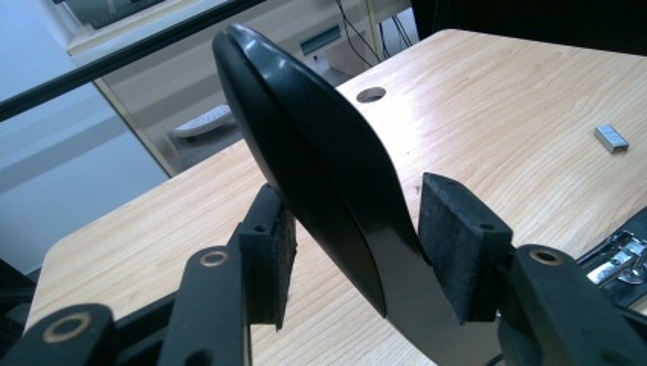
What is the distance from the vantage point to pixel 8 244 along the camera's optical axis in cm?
126.1

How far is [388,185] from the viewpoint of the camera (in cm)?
7.5

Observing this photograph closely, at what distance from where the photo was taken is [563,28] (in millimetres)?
1022

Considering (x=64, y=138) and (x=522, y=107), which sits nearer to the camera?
(x=522, y=107)

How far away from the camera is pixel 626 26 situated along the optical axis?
0.888 meters

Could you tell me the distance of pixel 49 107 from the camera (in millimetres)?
1132

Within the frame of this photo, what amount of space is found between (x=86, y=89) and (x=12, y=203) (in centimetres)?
51.3

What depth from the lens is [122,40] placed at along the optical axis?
1108mm

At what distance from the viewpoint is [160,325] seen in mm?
63

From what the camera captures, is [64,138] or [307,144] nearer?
[307,144]

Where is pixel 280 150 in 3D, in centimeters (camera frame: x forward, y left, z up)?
(6.9, 0.9, 0.7)

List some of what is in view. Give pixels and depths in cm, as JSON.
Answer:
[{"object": "raised lid", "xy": [305, 144], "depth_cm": 6.7}]

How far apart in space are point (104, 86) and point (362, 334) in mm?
1351

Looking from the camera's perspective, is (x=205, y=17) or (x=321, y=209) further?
(x=205, y=17)

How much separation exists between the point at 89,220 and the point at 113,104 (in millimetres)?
498

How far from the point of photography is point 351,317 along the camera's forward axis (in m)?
0.277

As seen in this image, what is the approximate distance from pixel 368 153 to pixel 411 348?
0.225 meters

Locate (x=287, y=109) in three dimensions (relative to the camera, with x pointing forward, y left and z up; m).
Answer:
(0.065, 0.007, 0.014)
